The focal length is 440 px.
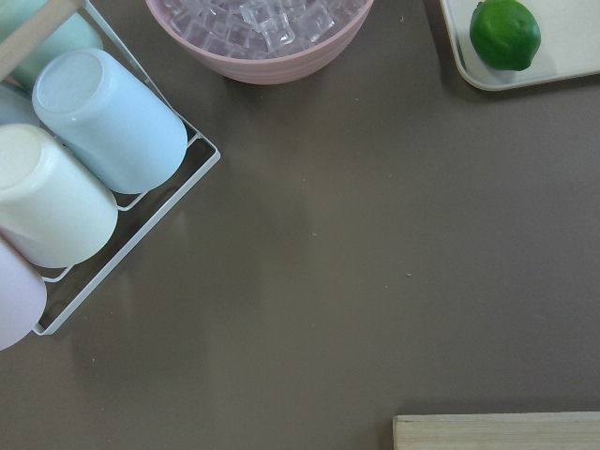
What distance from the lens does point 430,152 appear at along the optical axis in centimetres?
40.6

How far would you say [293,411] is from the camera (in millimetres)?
368

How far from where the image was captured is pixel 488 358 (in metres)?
0.367

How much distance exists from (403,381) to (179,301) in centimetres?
20.7

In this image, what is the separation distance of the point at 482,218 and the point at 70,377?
0.391 m

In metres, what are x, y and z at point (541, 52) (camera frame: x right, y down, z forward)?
(0.231, -0.169, 0.417)

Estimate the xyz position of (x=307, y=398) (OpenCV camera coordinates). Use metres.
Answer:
(0.006, 0.145, 0.369)

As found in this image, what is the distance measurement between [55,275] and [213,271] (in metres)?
0.143

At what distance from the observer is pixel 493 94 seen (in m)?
0.414

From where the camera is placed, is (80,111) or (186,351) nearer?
(80,111)

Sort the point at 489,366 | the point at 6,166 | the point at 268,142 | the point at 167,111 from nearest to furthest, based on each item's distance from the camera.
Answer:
the point at 6,166
the point at 167,111
the point at 489,366
the point at 268,142

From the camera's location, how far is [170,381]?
378mm

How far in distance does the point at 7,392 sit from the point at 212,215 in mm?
239

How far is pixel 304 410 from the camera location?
1.206 ft

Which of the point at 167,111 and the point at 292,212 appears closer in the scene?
the point at 167,111

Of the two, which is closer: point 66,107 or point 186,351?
point 66,107

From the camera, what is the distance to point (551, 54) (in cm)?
41.6

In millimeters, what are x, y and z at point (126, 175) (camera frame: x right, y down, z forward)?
(-121, -36, 302)

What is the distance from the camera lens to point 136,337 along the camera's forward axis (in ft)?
1.270

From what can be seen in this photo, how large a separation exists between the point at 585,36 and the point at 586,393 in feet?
1.083

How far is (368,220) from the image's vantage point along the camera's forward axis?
0.396 meters

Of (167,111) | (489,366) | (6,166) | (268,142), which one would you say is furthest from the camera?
(268,142)

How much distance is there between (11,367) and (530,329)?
1.494ft
